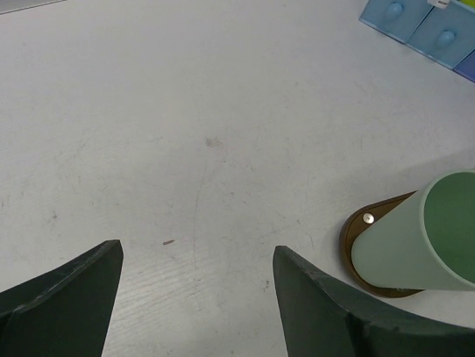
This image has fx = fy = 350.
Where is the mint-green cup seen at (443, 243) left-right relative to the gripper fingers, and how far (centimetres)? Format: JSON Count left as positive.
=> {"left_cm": -21.8}
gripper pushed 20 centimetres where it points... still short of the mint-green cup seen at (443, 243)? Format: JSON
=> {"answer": false}
